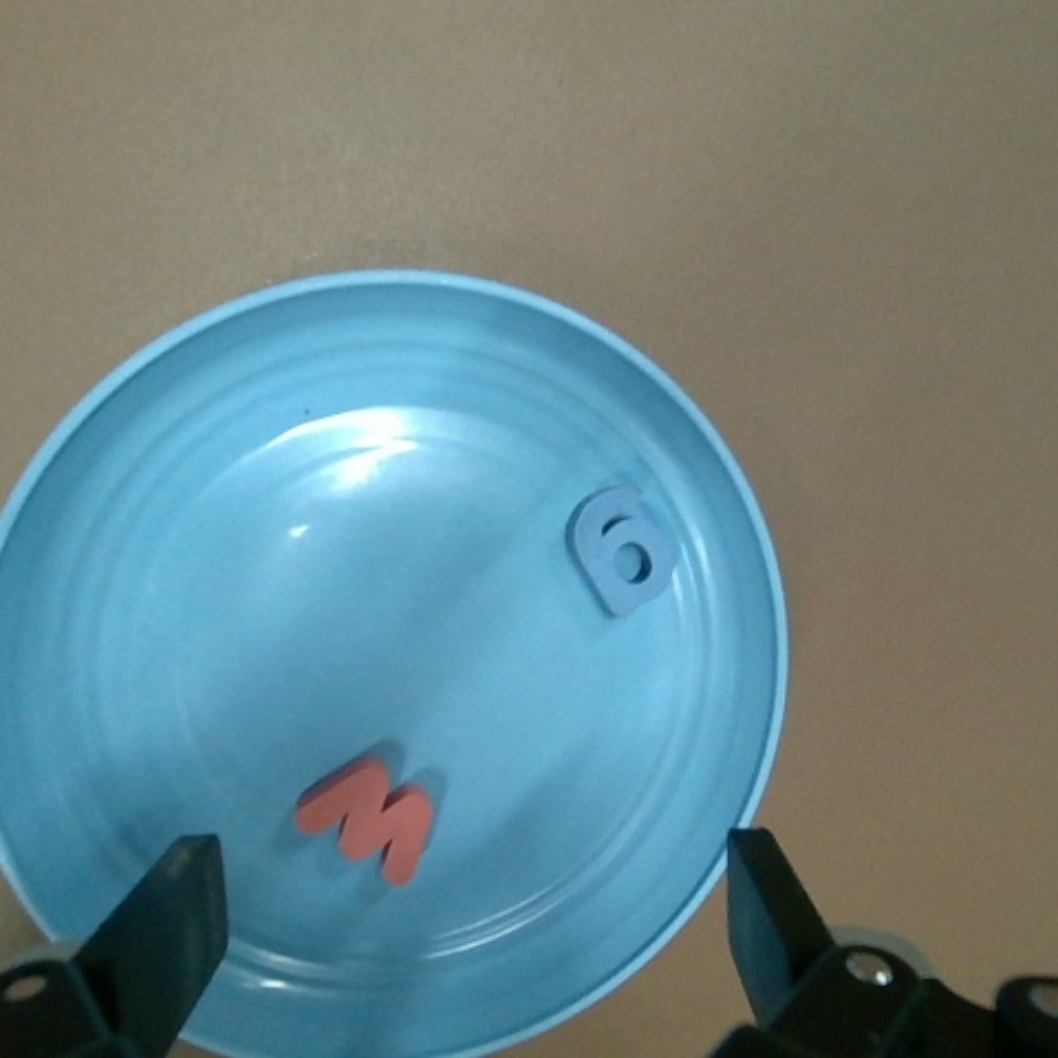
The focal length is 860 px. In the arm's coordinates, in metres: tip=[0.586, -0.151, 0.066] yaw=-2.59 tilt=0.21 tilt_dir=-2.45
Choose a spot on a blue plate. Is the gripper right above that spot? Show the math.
Blue plate: at (404, 519)
Going straight down, the gripper lands at: (437, 732)
Offset right in the picture: about -0.008 m
Offset up in the picture: about 0.058 m
Picture right, in the arm's axes = (cos(yaw), sin(yaw)) = (cos(-2.59), sin(-2.59)) = (-0.852, -0.524)
Picture up, in the arm's axes = (-sin(yaw), cos(yaw)) = (0.524, -0.852)
Move = offset right * picture right + offset up * picture up = -0.008 * (-0.852, -0.524) + 0.058 * (0.524, -0.852) = (0.037, -0.045) m
Goal = tip + move = (0.586, -0.151) + (0.037, -0.045) = (0.623, -0.196) m
Distance to move = sqrt(0.037^2 + (-0.045)^2) = 0.058 m
Lined up (within 0.02 m)? 0.058 >= 0.02, so no
